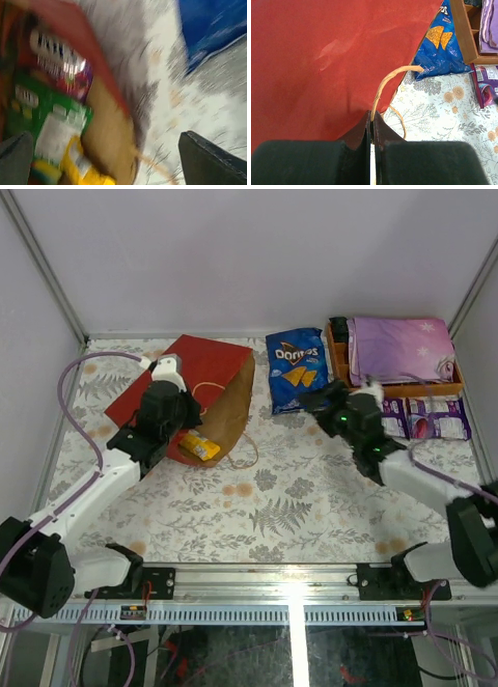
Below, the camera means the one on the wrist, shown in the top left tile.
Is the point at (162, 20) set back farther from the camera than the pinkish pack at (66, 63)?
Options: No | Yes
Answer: No
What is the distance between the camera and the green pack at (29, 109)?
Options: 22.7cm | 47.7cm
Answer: 47.7cm
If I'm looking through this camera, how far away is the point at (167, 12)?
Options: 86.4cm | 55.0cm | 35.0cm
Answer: 35.0cm
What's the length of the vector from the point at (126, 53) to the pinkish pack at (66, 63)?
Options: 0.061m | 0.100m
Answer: 0.100m
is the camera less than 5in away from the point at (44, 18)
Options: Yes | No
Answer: No
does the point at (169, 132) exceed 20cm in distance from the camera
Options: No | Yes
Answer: Yes
